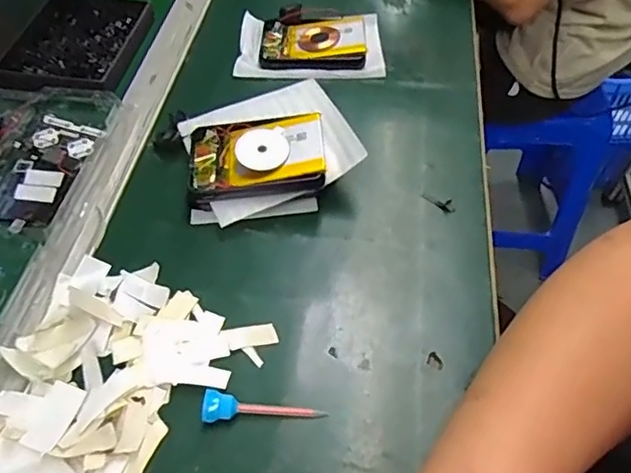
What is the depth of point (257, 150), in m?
0.427
